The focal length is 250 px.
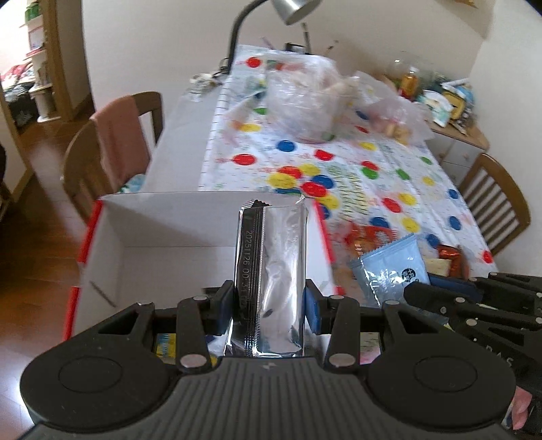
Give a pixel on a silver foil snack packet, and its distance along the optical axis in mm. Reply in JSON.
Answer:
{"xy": [271, 271], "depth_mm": 141}

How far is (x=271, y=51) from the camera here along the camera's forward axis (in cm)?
54.9

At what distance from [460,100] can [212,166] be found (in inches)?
46.62

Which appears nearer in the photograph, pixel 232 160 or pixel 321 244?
pixel 321 244

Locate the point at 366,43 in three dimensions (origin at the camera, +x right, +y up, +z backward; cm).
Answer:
(40.5, 75.3, -79.2)

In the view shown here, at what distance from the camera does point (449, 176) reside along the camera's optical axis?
1.011 meters

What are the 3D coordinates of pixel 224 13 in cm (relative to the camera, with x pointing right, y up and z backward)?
(-15.8, 76.2, -66.0)

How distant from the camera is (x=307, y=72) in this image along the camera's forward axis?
19.68 inches

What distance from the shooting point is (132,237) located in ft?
1.067

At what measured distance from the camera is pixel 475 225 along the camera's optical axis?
50.7cm

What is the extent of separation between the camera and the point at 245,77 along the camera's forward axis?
721 mm

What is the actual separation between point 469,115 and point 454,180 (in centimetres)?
35.9

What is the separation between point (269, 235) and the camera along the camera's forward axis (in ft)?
0.498

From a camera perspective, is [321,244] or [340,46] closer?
[321,244]

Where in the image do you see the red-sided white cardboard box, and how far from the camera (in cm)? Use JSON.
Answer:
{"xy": [163, 220], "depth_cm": 31.2}

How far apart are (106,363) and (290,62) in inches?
25.06

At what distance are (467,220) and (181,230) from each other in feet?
2.190

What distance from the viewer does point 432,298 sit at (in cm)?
14.3

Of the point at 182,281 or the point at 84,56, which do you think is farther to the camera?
the point at 84,56
